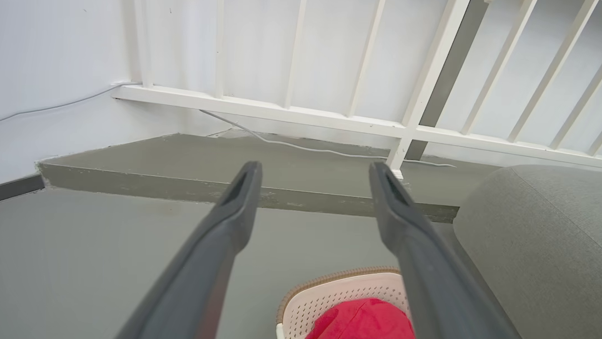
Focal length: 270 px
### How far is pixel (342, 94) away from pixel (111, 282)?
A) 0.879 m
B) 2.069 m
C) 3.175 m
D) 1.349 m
A) 0.879 m

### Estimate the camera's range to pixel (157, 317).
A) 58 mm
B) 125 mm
A) 58 mm

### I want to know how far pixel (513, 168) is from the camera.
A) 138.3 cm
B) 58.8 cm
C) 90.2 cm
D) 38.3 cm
B) 58.8 cm

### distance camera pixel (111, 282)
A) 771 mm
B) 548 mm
B) 548 mm

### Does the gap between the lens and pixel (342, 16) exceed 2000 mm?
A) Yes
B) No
B) No

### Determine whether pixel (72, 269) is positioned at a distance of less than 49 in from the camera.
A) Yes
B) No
A) Yes

